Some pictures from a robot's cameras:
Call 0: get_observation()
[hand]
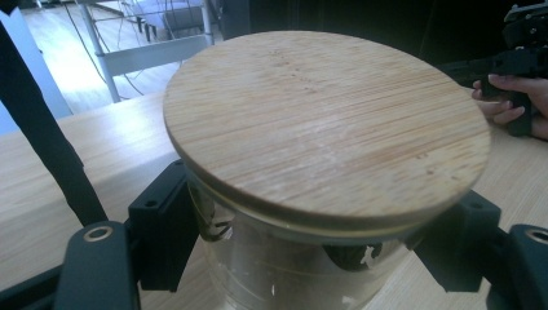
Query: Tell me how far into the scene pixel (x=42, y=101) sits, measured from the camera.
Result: 13.9 cm.
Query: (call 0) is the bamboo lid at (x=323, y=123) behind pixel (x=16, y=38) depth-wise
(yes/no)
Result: No.
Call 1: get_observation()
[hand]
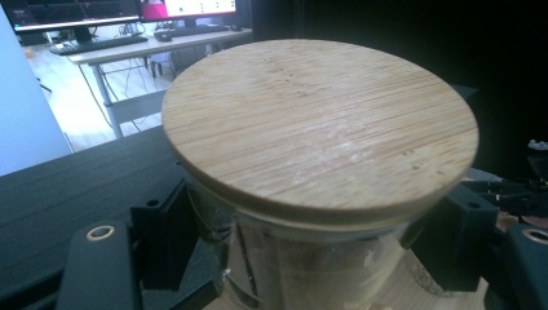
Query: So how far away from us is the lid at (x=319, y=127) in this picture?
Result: 6.6 cm.
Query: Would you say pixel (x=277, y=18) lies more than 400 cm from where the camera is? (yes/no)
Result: No.
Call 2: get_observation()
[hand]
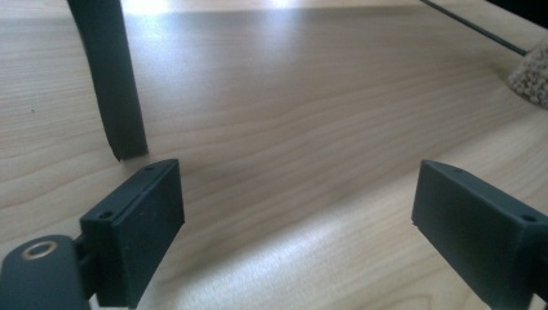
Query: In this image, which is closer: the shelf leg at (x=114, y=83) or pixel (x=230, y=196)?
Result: The shelf leg at (x=114, y=83).
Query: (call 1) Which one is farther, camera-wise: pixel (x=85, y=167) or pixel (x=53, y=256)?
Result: Pixel (x=85, y=167).
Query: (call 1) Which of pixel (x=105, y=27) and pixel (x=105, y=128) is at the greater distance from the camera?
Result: Pixel (x=105, y=128).
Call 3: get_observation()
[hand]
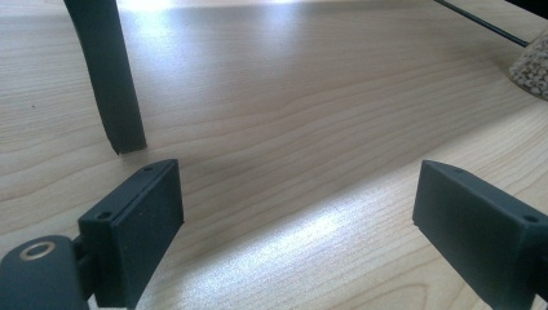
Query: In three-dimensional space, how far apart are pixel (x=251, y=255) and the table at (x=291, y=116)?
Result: 9.1 cm.
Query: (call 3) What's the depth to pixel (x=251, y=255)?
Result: 11.4 cm.
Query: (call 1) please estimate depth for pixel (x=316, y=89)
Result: 7.9 cm.
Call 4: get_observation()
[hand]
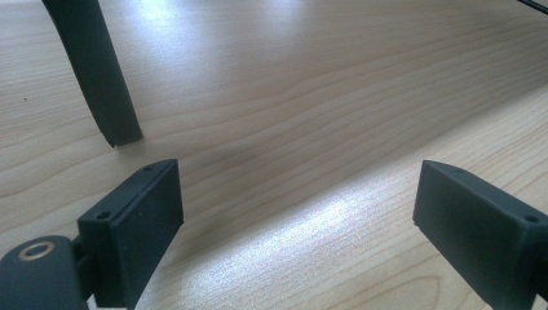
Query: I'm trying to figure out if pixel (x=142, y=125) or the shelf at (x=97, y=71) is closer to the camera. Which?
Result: The shelf at (x=97, y=71).
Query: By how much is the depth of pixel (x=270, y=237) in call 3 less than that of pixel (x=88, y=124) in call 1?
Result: 227.7 cm.
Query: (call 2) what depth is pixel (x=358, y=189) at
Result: 14.9 cm.
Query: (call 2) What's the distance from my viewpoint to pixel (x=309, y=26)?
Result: 27.8 cm.
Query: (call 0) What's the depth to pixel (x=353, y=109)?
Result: 6.9 cm.
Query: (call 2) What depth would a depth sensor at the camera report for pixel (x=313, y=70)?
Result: 22.2 cm.
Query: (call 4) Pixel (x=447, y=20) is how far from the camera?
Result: 27.1 cm.
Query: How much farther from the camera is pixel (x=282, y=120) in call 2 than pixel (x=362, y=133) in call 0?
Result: 11.2 cm.
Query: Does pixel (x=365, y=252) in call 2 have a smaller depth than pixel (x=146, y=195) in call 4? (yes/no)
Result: No.
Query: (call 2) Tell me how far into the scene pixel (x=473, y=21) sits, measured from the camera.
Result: 40.9 cm.
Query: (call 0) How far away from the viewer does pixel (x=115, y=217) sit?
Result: 28.3 cm.
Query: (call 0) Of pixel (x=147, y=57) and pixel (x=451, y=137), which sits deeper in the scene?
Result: Pixel (x=147, y=57).
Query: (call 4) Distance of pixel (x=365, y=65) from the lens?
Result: 20.0 cm.
